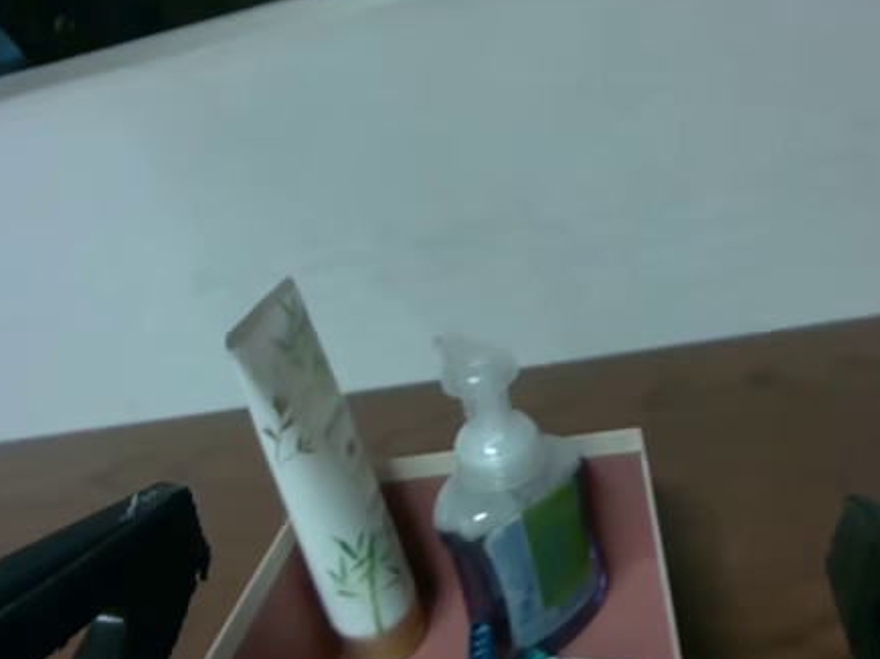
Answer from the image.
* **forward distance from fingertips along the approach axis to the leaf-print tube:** 17 cm
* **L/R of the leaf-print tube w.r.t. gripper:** Left
